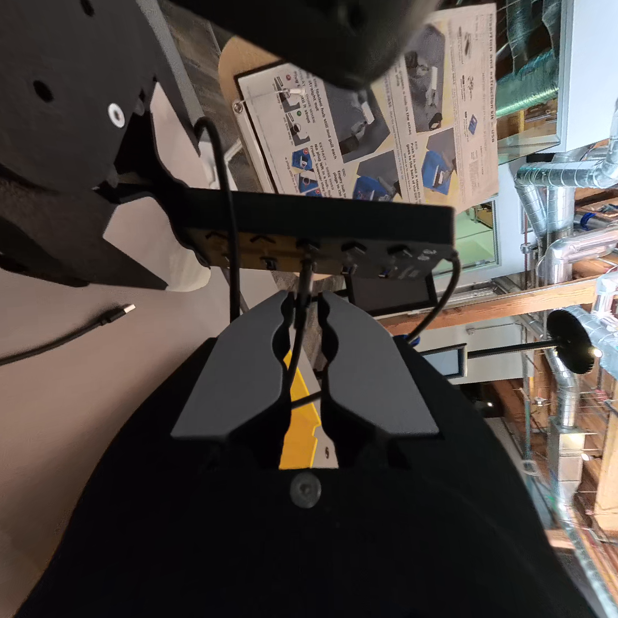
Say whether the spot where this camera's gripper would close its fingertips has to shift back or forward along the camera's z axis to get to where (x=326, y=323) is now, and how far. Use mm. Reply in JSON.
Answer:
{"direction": "back", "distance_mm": 42}

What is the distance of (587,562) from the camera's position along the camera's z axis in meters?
3.766

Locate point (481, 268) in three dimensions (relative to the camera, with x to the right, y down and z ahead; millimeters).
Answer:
(2524, -597, 3804)

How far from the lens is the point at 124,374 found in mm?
276

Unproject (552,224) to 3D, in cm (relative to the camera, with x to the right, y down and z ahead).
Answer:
(262.5, -91.4, 279.5)

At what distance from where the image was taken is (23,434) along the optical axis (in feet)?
0.653

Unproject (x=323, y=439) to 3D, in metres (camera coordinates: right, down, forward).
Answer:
(0.045, 0.404, 0.801)

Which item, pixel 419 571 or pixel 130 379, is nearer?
pixel 419 571

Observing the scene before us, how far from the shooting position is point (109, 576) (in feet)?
0.132

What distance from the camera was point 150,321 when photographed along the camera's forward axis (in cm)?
31.7

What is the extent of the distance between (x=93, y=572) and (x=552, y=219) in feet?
12.862

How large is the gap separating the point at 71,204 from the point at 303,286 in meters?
0.093

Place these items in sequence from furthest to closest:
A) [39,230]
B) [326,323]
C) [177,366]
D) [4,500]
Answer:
[177,366] → [4,500] → [326,323] → [39,230]

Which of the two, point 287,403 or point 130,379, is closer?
point 287,403

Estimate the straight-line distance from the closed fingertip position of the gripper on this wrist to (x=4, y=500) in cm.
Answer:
26.0

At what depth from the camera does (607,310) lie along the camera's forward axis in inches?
89.73

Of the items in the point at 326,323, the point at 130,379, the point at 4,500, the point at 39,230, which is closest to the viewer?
the point at 39,230

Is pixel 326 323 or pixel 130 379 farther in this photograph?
pixel 130 379

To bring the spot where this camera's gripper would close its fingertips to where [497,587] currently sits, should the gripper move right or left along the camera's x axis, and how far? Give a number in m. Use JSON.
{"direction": "right", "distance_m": 0.030}

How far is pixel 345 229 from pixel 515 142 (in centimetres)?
387.4

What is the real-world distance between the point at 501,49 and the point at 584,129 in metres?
2.285

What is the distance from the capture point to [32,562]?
0.190 m

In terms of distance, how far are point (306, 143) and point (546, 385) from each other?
6.627 m

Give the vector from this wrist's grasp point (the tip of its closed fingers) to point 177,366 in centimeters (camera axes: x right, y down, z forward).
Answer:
(-17.1, 8.1, 19.4)

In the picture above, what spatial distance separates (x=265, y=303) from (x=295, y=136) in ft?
1.164

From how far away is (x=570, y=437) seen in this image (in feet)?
12.064

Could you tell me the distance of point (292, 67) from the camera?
0.343 meters
